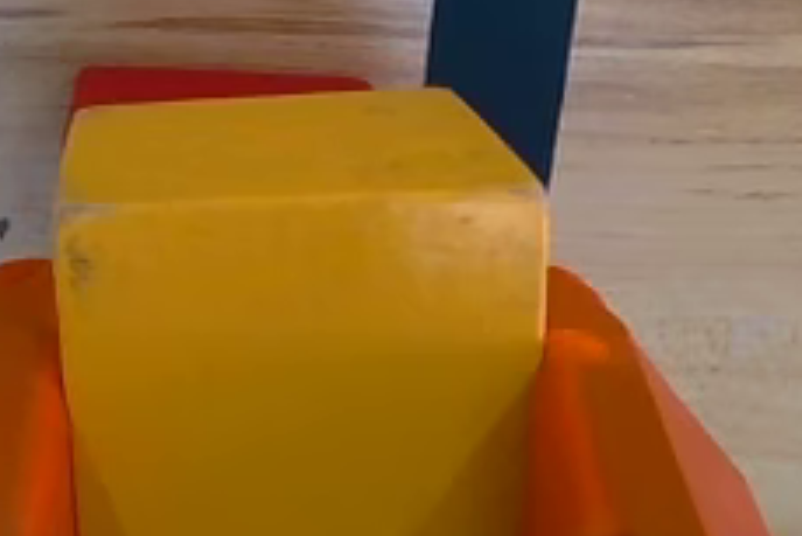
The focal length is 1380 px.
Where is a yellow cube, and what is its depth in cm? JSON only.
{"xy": [302, 282], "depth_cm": 11.3}
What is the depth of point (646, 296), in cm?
20.6
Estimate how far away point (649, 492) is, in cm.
10.2
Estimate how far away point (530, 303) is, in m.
0.115
